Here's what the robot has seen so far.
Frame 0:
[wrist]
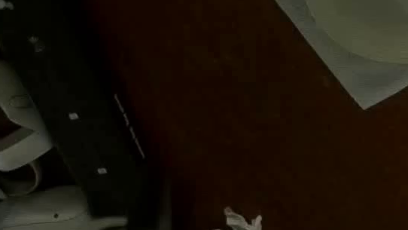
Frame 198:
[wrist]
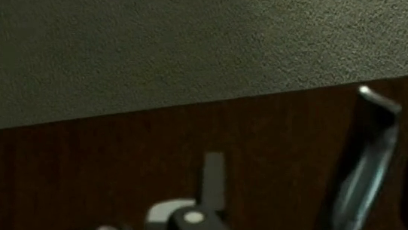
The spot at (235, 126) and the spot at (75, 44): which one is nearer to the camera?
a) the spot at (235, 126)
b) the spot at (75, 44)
a

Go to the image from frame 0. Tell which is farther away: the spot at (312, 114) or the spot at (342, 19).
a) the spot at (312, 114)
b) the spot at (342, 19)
a

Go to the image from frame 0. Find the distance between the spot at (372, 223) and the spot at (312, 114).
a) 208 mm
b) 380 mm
a

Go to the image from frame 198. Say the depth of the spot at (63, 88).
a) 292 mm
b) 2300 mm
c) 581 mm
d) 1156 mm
d

